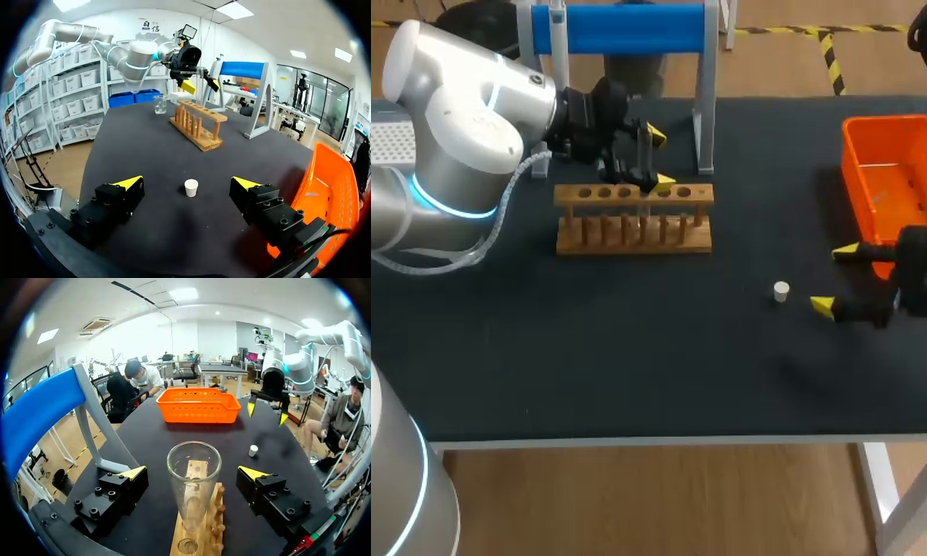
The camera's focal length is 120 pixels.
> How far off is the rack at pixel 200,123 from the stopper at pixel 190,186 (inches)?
7.3
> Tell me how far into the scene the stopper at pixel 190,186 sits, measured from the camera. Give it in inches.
6.9
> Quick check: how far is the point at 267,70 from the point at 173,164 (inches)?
15.7
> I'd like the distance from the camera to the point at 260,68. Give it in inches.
12.6
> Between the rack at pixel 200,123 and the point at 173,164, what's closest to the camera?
point at 173,164
